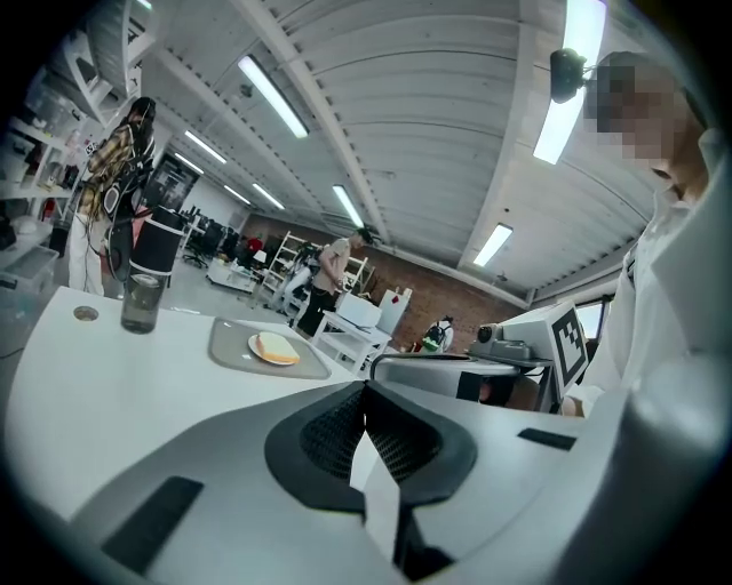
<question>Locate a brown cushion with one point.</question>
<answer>Not found</answer>
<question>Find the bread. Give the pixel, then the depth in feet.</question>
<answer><275, 347>, 1.5 feet</answer>
